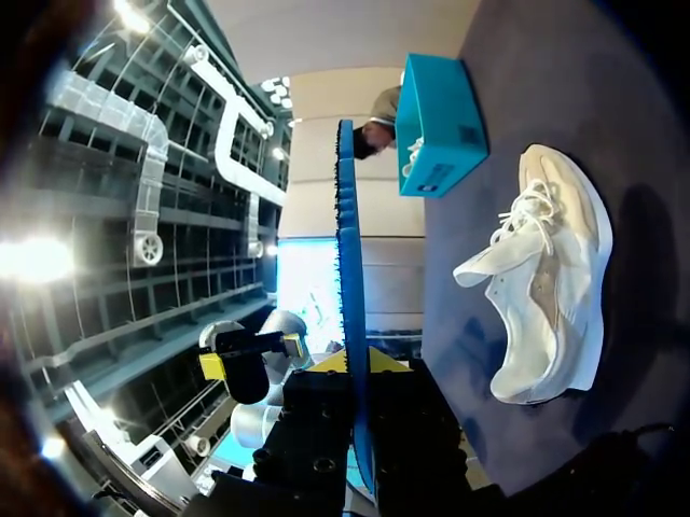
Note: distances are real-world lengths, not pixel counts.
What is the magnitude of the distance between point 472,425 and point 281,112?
7.42 m

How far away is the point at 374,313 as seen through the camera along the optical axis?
223.4 centimetres

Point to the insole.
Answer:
(347,247)

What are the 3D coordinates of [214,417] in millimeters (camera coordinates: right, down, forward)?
(-4374, 4562, 4575)

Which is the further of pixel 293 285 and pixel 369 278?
pixel 369 278

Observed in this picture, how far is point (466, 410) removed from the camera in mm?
430

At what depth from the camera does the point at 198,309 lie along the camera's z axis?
5046 mm

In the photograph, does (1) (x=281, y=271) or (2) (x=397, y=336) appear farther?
(2) (x=397, y=336)

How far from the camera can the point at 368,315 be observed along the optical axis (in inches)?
87.90

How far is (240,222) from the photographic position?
20.639ft

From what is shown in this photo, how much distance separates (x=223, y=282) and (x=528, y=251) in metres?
7.27

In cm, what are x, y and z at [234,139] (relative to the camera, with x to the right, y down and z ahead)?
(-342.1, -342.2, 479.4)

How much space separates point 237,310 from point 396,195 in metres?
6.09

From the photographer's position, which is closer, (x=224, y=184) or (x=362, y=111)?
(x=362, y=111)

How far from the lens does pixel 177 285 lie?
4335 mm

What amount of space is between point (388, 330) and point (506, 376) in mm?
2147

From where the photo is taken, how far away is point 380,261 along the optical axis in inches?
81.86

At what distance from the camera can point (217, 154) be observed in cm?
411.9
